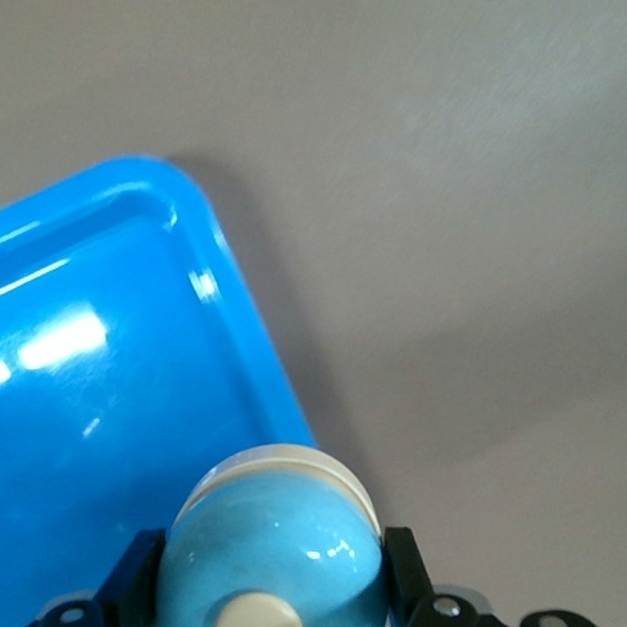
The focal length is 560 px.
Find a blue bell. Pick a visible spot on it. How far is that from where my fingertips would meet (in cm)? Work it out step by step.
Where the fingertips would meet: at (273, 552), depth ≈ 16.4 cm
Blue bell: at (271, 577), depth ≈ 12.0 cm
Ahead = object depth − fingertip depth = 12.0 − 16.4 = -4.4 cm
Right of the fingertips ≈ 0.3 cm
Down from the fingertips ≈ -1.1 cm
Total distance = √(ahead² + right² + down²) = √((-4.4)² + 0.3² + (-1.1)²) = 4.5 cm
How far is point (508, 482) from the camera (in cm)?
28.4
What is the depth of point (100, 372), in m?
0.279
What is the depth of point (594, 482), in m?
0.283
